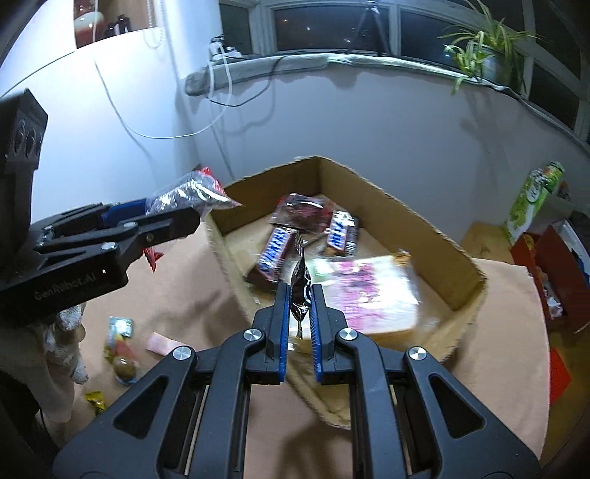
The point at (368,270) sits 7.3 inches from the camera.
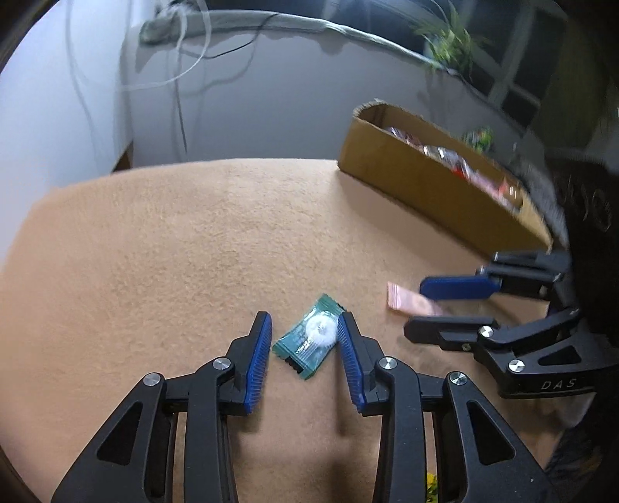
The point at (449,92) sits 21.2 inches from the camera.
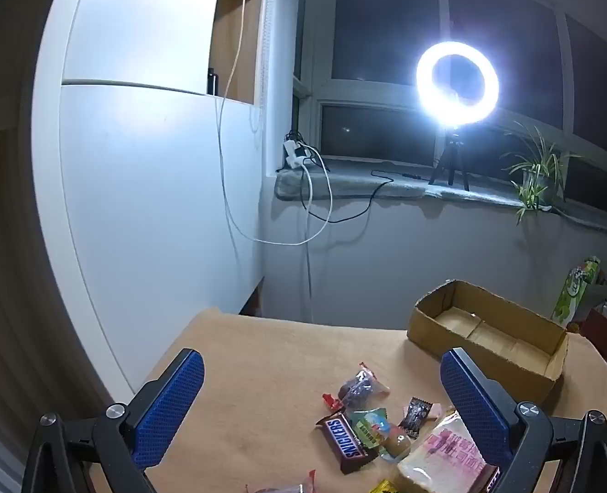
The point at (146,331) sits 13.6 inches from the camera.
